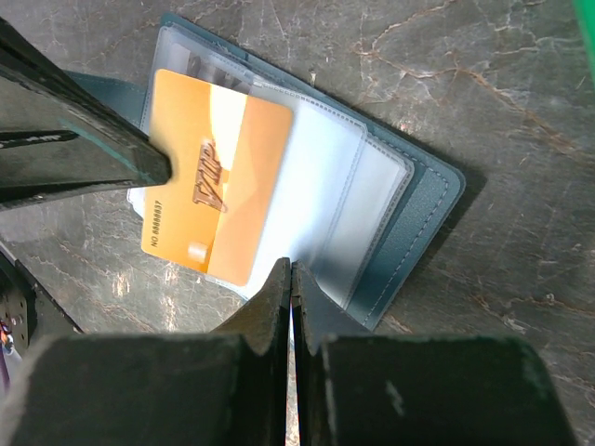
Along the camera's viewing axis, point (232,54) is 156 mm out.
Point (22,187) appears at a camera distance of 139 mm.
Ranking point (403,304) and point (161,234) by depth, the farther comes out as point (161,234).
